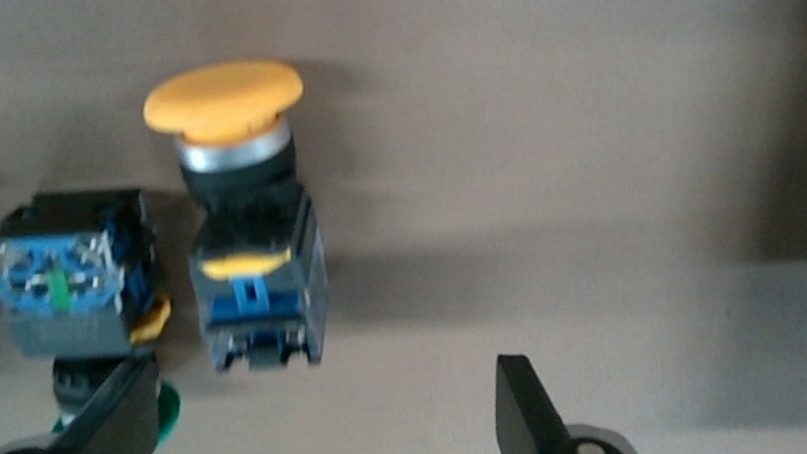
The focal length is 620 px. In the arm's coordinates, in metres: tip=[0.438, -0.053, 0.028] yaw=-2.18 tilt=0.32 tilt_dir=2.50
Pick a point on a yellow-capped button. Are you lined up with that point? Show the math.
Yellow-capped button: at (218, 105)
Going straight down, the gripper lands at: (333, 316)
Offset right in the picture ≈ -0.023 m
Offset up in the picture ≈ 0.073 m
Picture right, in the arm's axes = (cos(yaw), sin(yaw)) = (cos(-2.18), sin(-2.18)) = (-0.572, -0.820)
Picture up, in the arm's axes = (-sin(yaw), cos(yaw)) = (0.820, -0.572)
Move = offset right × picture right + offset up × picture up = -0.023 × (-0.572, -0.820) + 0.073 × (0.820, -0.572) = (0.073, -0.023) m
New position = tip + move = (0.438, -0.053) + (0.073, -0.023) = (0.511, -0.076) m
Length of the move = √(0.073² + (-0.023)²) = 0.077 m
Lined up (within 0.02 m)? 0.077 ≥ 0.02, so no
